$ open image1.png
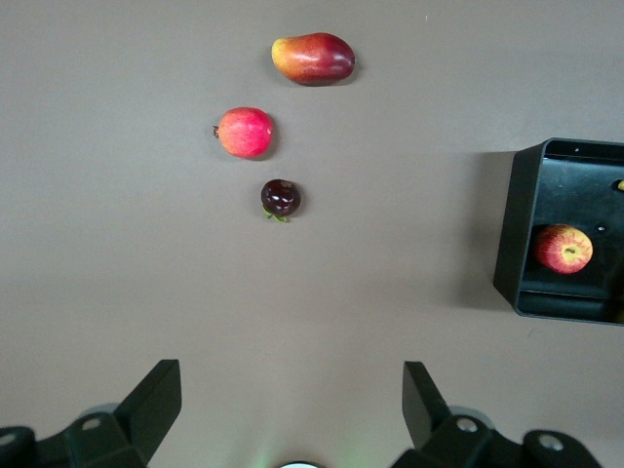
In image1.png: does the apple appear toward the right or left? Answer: Right
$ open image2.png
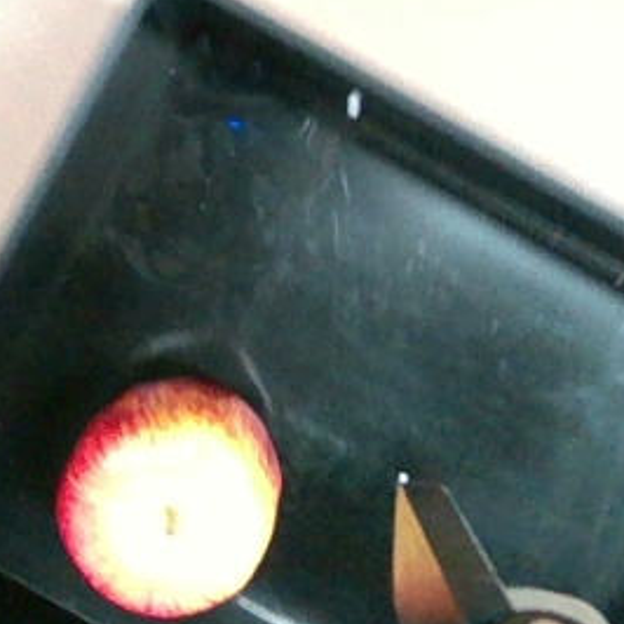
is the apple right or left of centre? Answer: Left
